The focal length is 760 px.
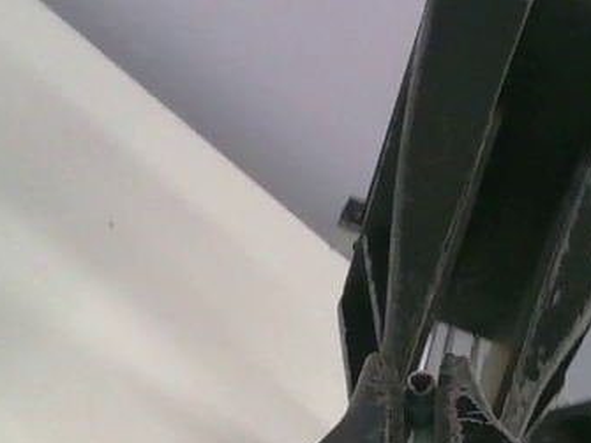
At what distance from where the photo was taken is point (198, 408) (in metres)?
0.44

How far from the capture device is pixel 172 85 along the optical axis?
27.45 inches

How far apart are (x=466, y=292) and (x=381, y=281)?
0.02 meters

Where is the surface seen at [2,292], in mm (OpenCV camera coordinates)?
(-147, 38, 420)

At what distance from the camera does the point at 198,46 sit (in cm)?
67.9

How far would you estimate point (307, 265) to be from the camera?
24.02 inches

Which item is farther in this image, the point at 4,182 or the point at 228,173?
the point at 228,173

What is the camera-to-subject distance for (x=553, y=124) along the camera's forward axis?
171 millimetres

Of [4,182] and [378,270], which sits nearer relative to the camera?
[378,270]

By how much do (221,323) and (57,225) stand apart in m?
0.11

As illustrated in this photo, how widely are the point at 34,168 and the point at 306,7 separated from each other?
261 mm

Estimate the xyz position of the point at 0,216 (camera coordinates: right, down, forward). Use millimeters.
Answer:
(-160, -1, 459)

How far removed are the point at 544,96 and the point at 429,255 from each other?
0.05 m

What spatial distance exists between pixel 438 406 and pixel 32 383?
0.32 meters

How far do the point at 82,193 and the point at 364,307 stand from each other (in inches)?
13.24

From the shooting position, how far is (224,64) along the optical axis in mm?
678

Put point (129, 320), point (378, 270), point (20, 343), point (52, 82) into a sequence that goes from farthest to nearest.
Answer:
1. point (52, 82)
2. point (129, 320)
3. point (20, 343)
4. point (378, 270)

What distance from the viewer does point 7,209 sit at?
46.4 centimetres

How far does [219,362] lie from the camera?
0.48m

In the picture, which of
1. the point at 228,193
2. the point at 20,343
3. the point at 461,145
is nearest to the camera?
the point at 461,145

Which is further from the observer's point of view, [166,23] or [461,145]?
[166,23]

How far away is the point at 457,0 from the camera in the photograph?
0.16 m

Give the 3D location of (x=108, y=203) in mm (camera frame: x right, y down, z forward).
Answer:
(-116, -10, 519)
